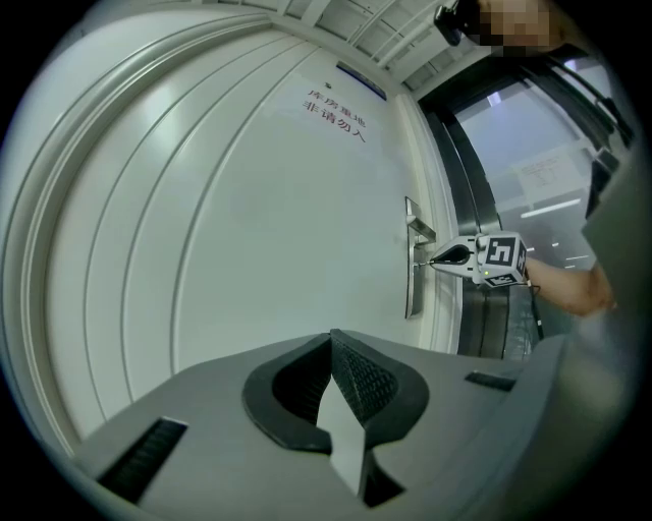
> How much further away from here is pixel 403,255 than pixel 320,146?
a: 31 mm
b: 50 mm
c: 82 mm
c
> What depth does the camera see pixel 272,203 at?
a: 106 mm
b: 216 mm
b
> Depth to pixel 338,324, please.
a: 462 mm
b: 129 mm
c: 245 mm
c
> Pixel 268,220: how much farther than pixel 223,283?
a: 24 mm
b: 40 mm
b
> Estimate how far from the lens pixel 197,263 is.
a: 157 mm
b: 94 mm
a
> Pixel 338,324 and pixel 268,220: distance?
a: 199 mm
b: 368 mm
a
